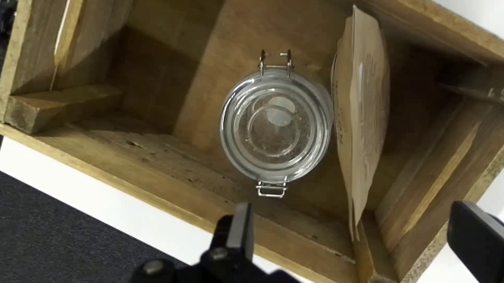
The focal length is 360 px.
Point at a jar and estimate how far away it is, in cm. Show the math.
Location: (276, 124)
Edge pixels: (230, 161), (316, 84)
Size in pixels = √((316 − 230)² + (161 − 84)²) = 115 px
Real size ≈ 9.6 cm
Distance from the camera = focal length × real size / size in pixels = 360 × 9.6 / 115 = 30.1 cm
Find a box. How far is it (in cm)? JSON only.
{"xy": [131, 53], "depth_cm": 38.7}
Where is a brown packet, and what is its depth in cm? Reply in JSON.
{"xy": [360, 72], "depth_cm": 19.7}
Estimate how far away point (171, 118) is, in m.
0.405
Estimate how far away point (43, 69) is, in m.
0.291
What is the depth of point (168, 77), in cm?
39.1
